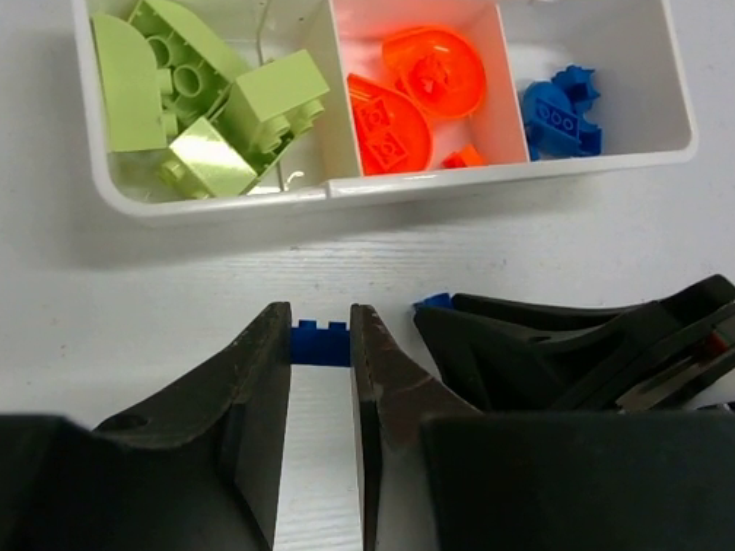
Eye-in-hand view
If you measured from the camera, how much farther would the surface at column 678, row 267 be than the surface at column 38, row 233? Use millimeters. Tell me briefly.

Around 136 mm, I think.

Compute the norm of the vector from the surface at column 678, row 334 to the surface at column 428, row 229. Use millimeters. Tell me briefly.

Best guess: 138 mm.

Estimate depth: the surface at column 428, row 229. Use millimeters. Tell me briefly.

It's about 292 mm away.

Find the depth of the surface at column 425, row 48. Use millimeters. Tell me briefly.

Approximately 276 mm.

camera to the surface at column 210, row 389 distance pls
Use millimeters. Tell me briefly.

It's roughly 89 mm from the lens.

